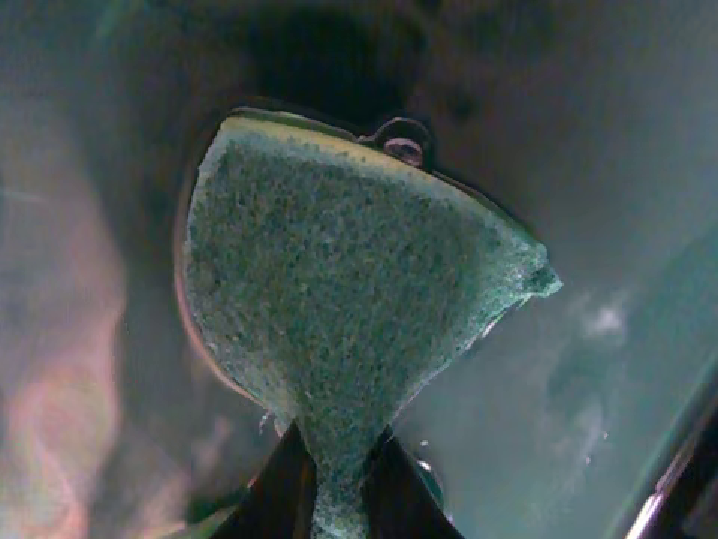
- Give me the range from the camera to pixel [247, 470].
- 113 millimeters
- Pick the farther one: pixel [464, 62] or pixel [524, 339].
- Pixel [524, 339]
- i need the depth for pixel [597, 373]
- 111 millimeters
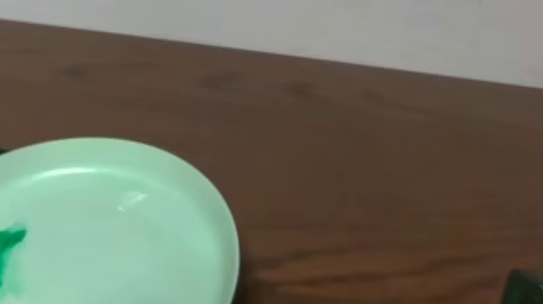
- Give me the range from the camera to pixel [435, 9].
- 580 millimeters
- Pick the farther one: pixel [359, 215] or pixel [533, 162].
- Pixel [533, 162]
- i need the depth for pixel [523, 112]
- 589 millimeters
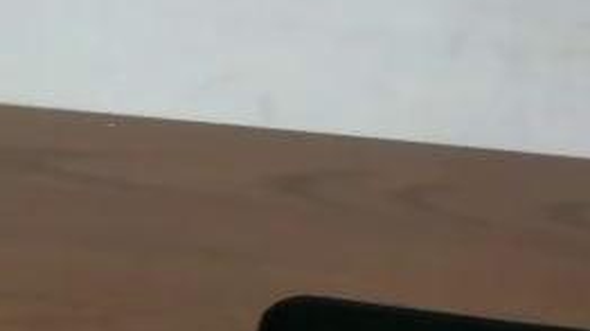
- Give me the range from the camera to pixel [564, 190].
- 552 millimeters
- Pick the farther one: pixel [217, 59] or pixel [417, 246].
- Pixel [217, 59]
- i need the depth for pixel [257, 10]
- 575 millimeters
